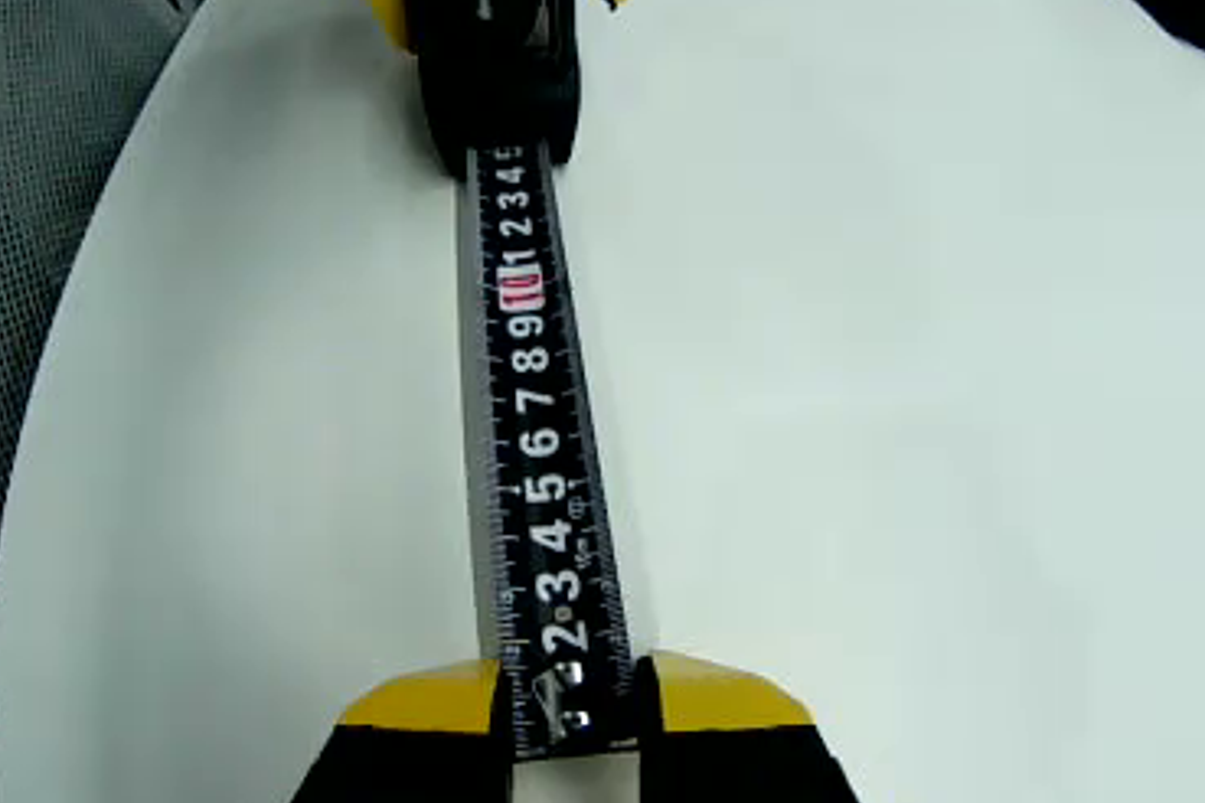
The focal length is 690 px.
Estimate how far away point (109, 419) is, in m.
0.160
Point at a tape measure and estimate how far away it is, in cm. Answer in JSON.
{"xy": [546, 514], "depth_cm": 13.2}
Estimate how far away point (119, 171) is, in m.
0.217
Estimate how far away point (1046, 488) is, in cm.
14.0
